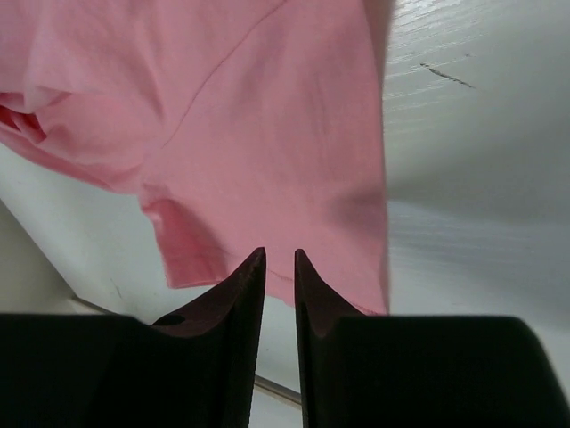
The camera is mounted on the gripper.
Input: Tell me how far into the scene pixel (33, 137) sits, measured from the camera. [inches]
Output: Close to 11.3in.
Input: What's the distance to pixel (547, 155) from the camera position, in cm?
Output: Somewhere near 10.5cm.
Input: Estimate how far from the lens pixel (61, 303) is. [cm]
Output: Its depth is about 71.6cm.
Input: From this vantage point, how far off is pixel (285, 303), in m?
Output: Maybe 0.241m.
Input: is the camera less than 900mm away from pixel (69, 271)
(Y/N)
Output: Y
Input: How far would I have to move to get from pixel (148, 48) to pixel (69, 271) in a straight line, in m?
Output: 0.559m
